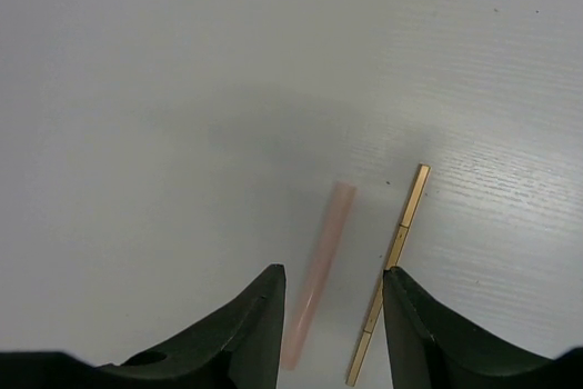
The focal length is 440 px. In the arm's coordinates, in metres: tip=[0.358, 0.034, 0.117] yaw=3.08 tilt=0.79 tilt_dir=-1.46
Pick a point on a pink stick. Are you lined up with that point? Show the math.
Pink stick: pixel (341, 199)
Where the gripper would land if lowered straight down: (372, 228)
Error right in the image ≈ -0.020 m
Error up in the image ≈ 0.018 m
Image right, in the arm's axes = (cos(yaw), sin(yaw)) = (cos(3.08), sin(3.08)) = (-0.998, 0.062)
Image up, in the arm's axes = (-sin(yaw), cos(yaw)) = (-0.062, -0.998)
Move = error right × image right + error up × image up = -0.020 × (-0.998, 0.062) + 0.018 × (-0.062, -0.998) = (0.019, -0.019) m
Goal = tip + move = (0.358, 0.034) + (0.019, -0.019) = (0.377, 0.015) m
Distance to move = √(0.019² + (-0.019)²) = 0.027 m
Lined up (within 0.02 m)? 0.027 ≥ 0.02, so no
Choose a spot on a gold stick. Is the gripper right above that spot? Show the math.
Gold stick: pixel (423, 171)
Where the gripper would land if lowered straight down: (372, 228)
Error right in the image ≈ 0.032 m
Error up in the image ≈ 0.035 m
Image right, in the arm's axes = (cos(yaw), sin(yaw)) = (cos(3.08), sin(3.08)) = (-0.998, 0.062)
Image up, in the arm's axes = (-sin(yaw), cos(yaw)) = (-0.062, -0.998)
Move = error right × image right + error up × image up = 0.032 × (-0.998, 0.062) + 0.035 × (-0.062, -0.998) = (-0.034, -0.033) m
Goal = tip + move = (0.358, 0.034) + (-0.034, -0.033) = (0.324, 0.001) m
Distance to move = √((-0.034)² + (-0.033)²) = 0.047 m
Lined up (within 0.02 m)? 0.047 ≥ 0.02, so no
